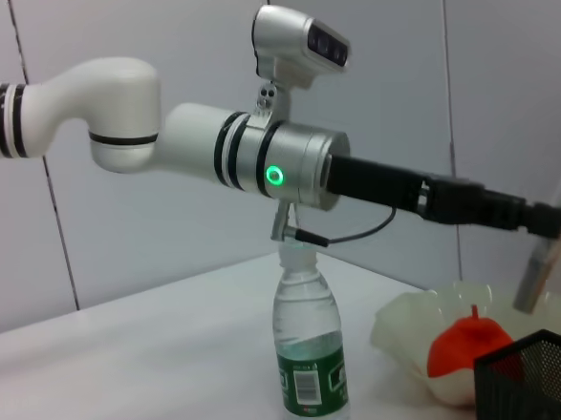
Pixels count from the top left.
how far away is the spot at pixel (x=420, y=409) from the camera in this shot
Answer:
It's about 538 mm away.
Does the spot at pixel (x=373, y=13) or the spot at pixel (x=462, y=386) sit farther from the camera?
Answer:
The spot at pixel (x=373, y=13), I'd say.
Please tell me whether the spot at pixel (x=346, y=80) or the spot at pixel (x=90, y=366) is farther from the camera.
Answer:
The spot at pixel (x=346, y=80).
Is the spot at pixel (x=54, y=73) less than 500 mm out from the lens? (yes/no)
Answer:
No.
